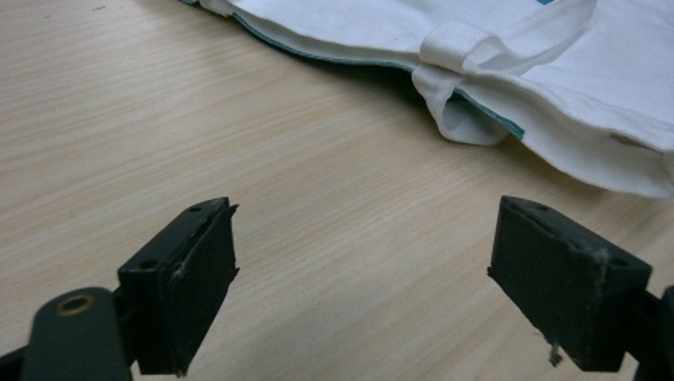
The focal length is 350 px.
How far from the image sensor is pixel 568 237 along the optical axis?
0.069 metres

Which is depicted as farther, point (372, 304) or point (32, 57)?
point (32, 57)

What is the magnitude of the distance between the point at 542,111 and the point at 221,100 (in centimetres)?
17.4

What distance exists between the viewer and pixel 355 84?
221 mm

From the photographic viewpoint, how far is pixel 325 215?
16.0 cm

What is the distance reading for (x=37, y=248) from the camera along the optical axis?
0.139 meters

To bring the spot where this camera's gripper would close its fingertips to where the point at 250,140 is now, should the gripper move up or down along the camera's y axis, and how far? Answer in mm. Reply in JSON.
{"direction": "up", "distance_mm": 34}

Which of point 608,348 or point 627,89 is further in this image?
point 627,89

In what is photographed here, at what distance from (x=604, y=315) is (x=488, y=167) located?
13.5 centimetres

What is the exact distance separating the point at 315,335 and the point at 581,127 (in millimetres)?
155

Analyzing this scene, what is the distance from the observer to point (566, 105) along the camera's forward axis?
0.167 m

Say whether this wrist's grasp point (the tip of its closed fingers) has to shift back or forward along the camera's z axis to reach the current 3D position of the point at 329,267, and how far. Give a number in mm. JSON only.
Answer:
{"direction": "forward", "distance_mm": 32}

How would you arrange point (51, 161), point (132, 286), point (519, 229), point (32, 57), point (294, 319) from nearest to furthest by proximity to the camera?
point (132, 286)
point (519, 229)
point (294, 319)
point (51, 161)
point (32, 57)

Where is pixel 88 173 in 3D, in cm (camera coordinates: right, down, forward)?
(-11.9, -0.8, 16.3)

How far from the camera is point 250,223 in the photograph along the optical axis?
0.155 m

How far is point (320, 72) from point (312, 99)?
0.093ft

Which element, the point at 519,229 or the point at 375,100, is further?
the point at 375,100

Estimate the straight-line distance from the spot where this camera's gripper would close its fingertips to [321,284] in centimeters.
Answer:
4.4

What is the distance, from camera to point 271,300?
13.5 cm

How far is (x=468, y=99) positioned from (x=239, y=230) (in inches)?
5.24

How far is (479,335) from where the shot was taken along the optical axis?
13.4 centimetres

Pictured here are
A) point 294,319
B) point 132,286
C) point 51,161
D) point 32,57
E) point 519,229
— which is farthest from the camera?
point 32,57

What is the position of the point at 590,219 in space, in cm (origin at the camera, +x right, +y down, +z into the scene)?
(12.6, 1.5, 17.1)

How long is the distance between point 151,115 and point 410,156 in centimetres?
14.4

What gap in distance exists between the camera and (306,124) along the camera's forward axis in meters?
0.195

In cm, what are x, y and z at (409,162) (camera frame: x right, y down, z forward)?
(3.8, -1.5, 18.5)

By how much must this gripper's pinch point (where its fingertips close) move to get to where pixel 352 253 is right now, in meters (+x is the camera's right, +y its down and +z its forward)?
(-0.003, 0.020, 0.037)
